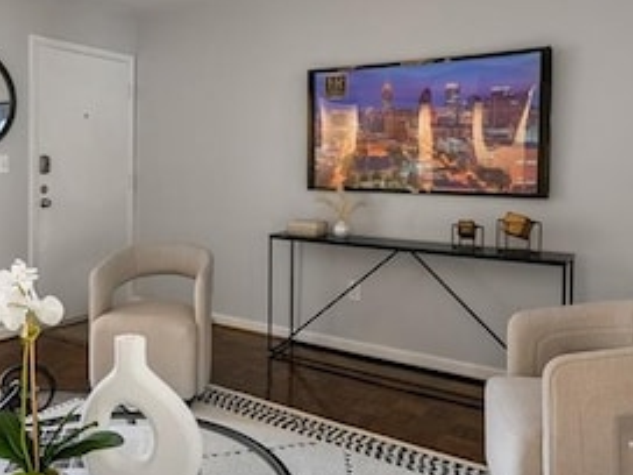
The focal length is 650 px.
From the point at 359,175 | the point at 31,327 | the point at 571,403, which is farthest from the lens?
the point at 359,175

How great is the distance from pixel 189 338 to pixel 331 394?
2.63 ft

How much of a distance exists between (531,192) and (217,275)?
2121 millimetres

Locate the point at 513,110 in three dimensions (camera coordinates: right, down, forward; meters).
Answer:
(0.97, -0.66, 3.53)

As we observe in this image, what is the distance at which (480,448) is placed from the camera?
9.57 ft

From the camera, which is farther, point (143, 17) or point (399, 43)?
point (143, 17)

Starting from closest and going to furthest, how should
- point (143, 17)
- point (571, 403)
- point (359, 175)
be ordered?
point (571, 403)
point (359, 175)
point (143, 17)

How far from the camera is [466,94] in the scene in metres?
3.62

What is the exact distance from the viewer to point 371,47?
3899 mm

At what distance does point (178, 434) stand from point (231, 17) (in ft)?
11.3

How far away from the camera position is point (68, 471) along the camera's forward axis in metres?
1.81

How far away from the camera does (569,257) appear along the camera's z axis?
3.27 meters

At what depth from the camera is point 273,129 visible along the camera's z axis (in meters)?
4.26

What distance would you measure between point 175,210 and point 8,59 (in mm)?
1591

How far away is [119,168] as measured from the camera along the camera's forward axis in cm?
473

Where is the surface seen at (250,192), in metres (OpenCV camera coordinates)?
(-0.47, -0.31, 4.39)

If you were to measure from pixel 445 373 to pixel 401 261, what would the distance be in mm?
635

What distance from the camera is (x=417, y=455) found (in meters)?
2.78

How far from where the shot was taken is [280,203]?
429 cm

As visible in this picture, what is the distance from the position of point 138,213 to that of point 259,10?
5.87 feet

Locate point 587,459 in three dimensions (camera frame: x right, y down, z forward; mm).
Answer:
(715, 596, 2046)

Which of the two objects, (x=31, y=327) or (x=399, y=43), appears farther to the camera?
(x=399, y=43)
